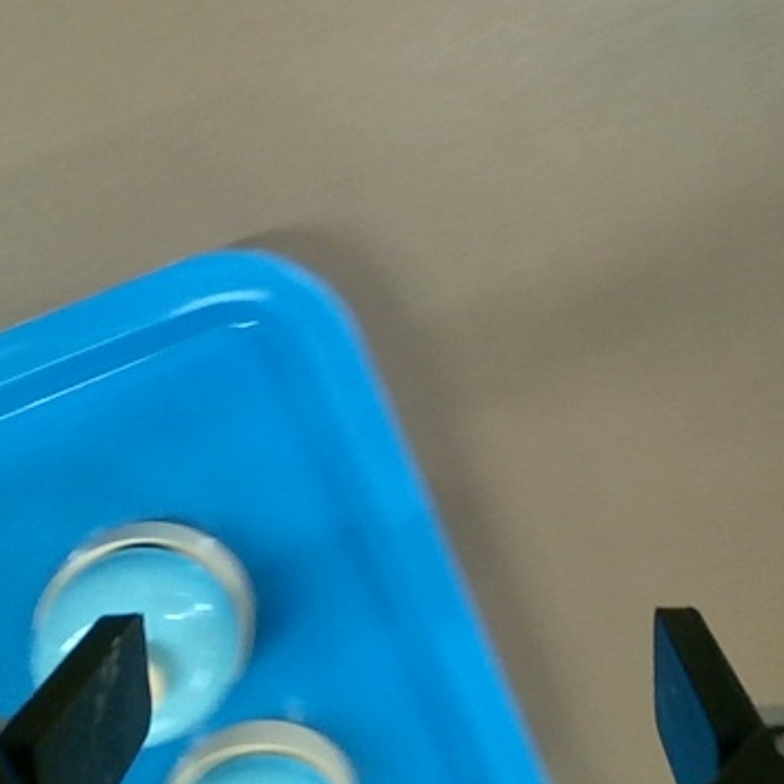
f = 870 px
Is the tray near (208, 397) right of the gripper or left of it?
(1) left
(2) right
(1) left
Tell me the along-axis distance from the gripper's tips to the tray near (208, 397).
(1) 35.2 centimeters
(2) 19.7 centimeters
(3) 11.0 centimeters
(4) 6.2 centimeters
(3) 11.0 centimeters
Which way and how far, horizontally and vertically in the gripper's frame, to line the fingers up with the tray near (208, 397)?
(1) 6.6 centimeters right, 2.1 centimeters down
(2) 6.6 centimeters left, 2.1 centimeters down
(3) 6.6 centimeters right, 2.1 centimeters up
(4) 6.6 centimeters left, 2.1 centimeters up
(4) 6.6 centimeters left, 2.1 centimeters up
